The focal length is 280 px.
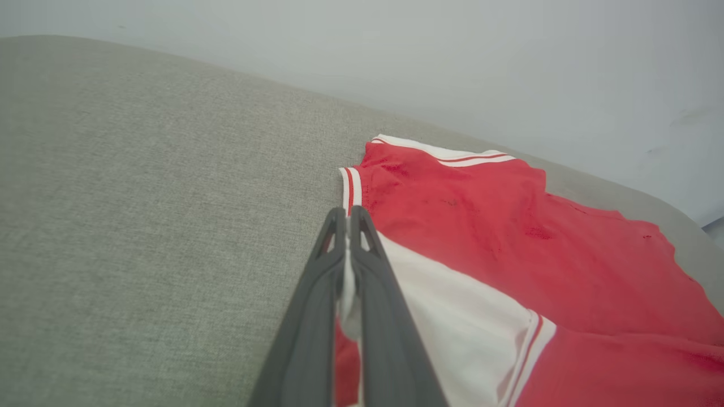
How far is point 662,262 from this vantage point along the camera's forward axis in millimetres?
297

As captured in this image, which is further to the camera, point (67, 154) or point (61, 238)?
point (67, 154)

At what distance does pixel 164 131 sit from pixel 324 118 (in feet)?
0.497

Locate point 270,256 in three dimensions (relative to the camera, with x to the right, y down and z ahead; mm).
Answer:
(-58, 41, 179)

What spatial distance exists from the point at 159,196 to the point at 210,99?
0.446 ft

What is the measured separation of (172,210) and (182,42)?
432 mm

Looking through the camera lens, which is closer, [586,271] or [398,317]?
[398,317]

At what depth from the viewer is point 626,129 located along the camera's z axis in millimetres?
575

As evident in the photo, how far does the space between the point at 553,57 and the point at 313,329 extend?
0.604m

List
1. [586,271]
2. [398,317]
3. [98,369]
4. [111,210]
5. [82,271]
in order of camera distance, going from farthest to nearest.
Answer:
1. [586,271]
2. [111,210]
3. [82,271]
4. [98,369]
5. [398,317]

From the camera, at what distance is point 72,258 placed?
0.477ft

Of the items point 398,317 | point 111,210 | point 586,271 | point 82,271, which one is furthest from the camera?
point 586,271

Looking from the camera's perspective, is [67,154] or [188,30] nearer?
[67,154]

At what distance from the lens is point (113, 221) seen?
0.165m

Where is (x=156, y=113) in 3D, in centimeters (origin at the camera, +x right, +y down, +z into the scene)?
(-18.0, -6.9, 23.9)

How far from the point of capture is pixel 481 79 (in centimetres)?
50.6

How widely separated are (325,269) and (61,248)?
17.5 centimetres

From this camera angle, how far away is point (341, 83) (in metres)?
0.515

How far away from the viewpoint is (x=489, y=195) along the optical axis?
262 millimetres

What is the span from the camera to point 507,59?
47.8 cm

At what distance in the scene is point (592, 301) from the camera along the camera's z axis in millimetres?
232

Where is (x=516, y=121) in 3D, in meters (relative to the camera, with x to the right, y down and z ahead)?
(0.322, -0.147, 0.566)

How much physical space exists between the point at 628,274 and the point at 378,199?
10.41 inches
